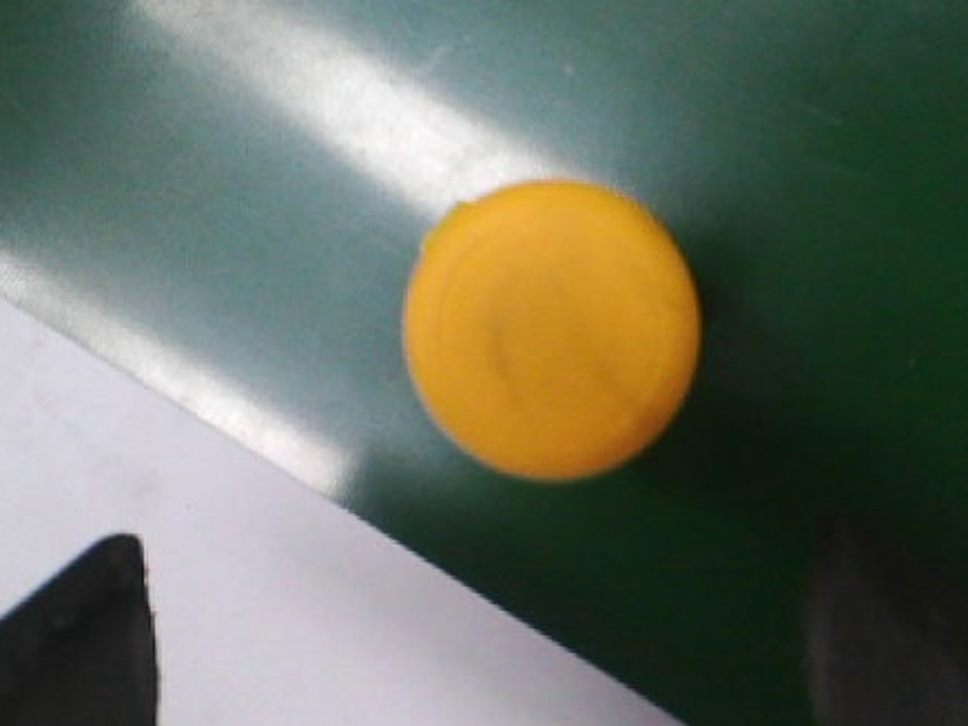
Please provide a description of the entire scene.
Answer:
A round, yellow-orange object rests on a glossy dark green surface that reflects bright streaks of light. A plain white surface borders the green one at the lower left. Dark gripper fingers are visible at the lower left and lower right corners.
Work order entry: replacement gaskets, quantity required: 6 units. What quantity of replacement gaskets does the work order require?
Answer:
6 units.
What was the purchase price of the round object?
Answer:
The photo cannot show that.
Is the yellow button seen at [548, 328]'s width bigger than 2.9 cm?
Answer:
Yes
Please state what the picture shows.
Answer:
The picture shows a close view of a round, yellow-orange object on a shiny green surface beside a white area, with dark gripper fingers at the lower corners.
